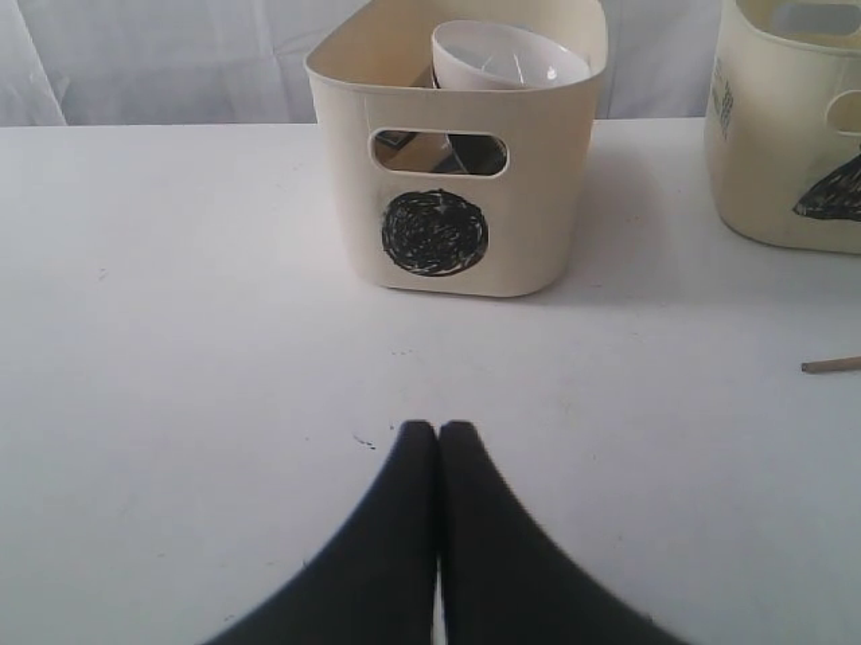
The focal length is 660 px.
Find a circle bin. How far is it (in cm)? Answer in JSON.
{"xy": [428, 231], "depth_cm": 40.5}
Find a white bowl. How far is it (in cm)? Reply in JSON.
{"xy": [479, 54], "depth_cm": 48.0}
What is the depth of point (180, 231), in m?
0.52
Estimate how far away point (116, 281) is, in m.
0.47
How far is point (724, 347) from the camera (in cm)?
39.6
